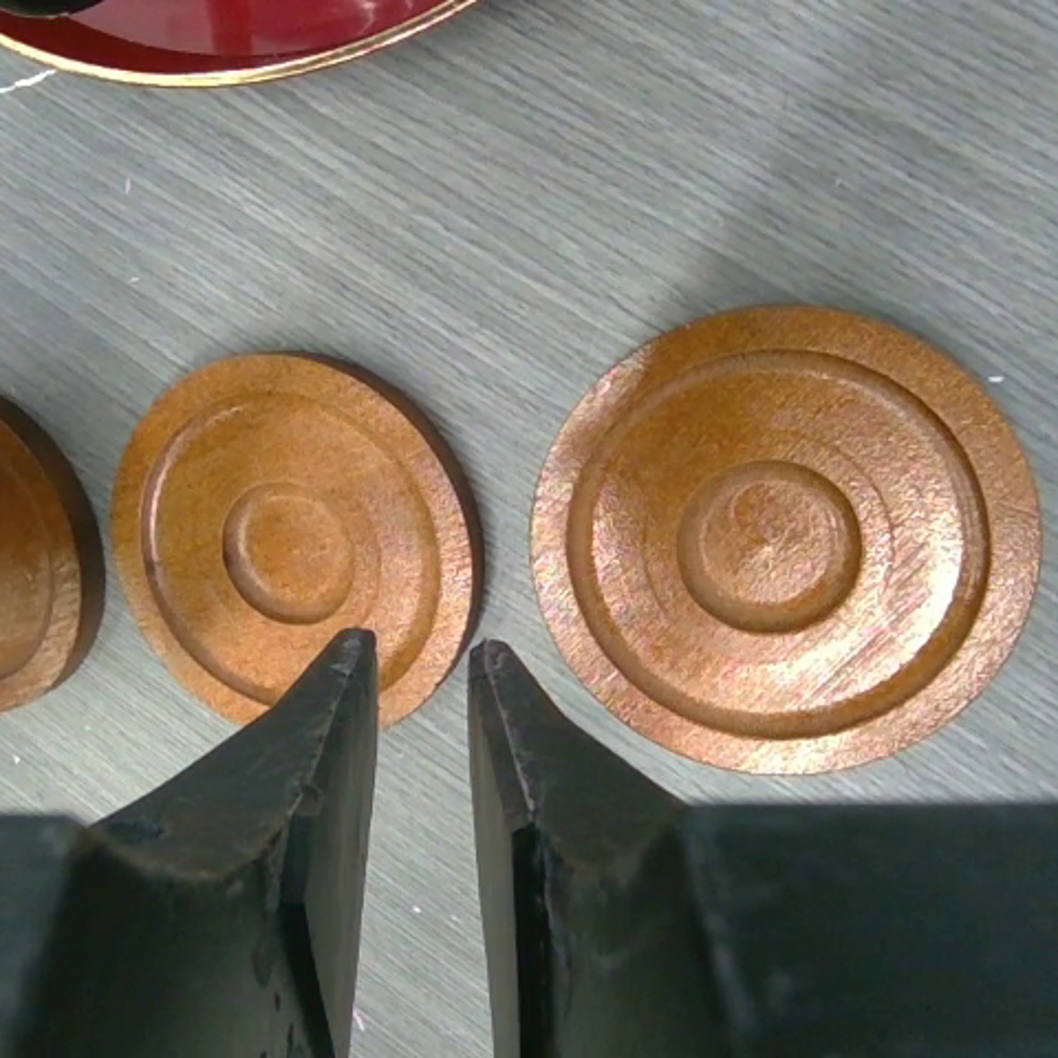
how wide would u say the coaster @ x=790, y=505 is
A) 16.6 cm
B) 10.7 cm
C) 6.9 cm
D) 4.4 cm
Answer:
B
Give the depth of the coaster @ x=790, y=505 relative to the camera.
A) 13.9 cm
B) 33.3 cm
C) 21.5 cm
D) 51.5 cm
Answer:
C
